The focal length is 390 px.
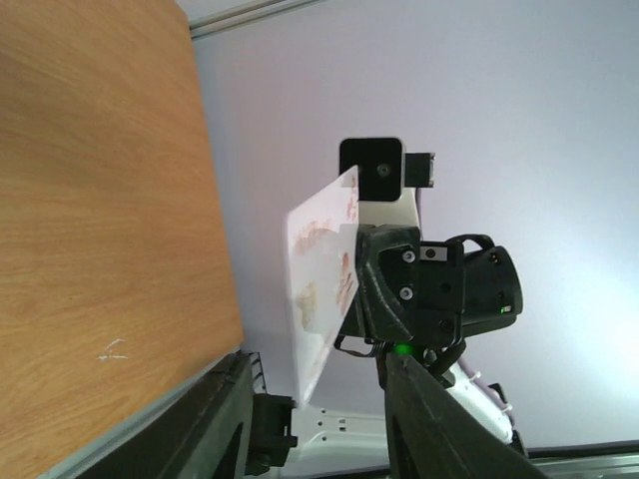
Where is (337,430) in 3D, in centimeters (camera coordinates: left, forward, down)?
(-2.8, 49.5, 24.7)

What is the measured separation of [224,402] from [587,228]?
2.746ft

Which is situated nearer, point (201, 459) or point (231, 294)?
point (201, 459)

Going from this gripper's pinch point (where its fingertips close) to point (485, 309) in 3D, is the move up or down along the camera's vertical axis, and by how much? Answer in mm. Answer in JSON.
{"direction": "down", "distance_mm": 21}

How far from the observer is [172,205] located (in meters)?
0.620

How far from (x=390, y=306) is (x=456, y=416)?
124 mm

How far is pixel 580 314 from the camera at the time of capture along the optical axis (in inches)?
28.77

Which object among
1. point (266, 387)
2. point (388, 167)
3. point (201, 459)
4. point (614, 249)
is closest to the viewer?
point (201, 459)

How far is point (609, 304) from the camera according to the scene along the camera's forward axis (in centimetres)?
72.2

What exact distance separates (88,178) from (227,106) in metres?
0.458

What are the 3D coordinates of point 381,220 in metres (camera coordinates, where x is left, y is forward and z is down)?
(-0.042, 0.250, -0.011)

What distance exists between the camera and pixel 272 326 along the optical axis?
82.3cm

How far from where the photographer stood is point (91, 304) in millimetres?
415

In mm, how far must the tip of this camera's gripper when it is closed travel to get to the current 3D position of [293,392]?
793

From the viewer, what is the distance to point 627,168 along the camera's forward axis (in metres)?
0.717

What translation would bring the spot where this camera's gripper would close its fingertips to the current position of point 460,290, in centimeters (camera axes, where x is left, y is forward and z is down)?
(-8.7, 14.2, -0.1)

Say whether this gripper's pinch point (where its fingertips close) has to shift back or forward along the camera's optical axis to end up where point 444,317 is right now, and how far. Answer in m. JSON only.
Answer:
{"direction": "forward", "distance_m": 0.126}

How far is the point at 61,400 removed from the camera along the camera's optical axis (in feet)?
1.176

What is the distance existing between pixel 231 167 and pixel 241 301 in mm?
288

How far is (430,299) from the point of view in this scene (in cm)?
23.9

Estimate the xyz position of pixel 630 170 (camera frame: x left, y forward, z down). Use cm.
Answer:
(-58.1, 71.6, -12.3)

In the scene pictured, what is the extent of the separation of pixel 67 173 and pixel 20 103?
7.6 centimetres

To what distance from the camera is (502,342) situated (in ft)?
2.464

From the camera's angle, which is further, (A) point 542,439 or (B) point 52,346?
(A) point 542,439

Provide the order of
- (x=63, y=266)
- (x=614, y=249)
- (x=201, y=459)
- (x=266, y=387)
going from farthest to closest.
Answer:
(x=266, y=387)
(x=614, y=249)
(x=63, y=266)
(x=201, y=459)

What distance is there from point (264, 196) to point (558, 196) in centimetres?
57.7

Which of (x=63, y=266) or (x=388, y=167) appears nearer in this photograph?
(x=388, y=167)
